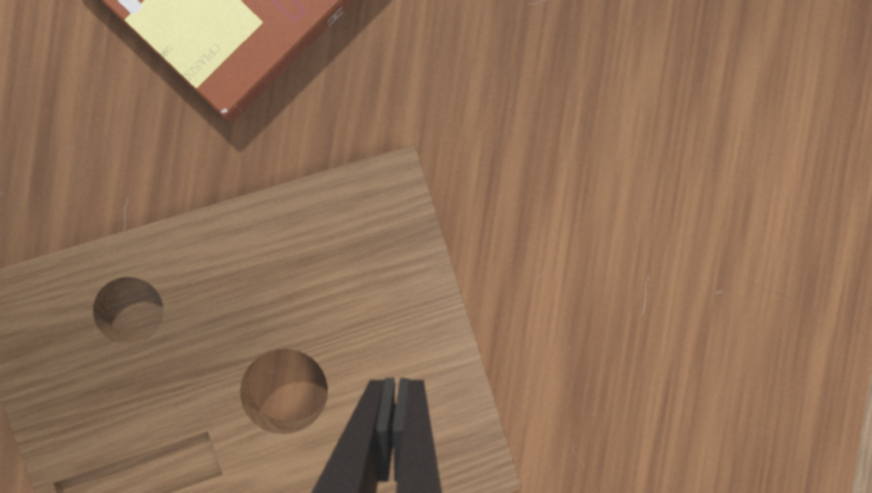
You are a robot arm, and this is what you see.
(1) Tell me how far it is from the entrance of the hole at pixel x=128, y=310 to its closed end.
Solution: 9 mm
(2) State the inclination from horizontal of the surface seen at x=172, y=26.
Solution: 0°
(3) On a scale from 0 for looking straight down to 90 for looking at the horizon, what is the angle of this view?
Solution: 6°
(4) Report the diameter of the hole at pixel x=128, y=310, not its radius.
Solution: 23 mm
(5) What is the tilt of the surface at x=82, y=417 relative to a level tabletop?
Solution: 0°
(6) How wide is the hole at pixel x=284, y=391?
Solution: 31 mm
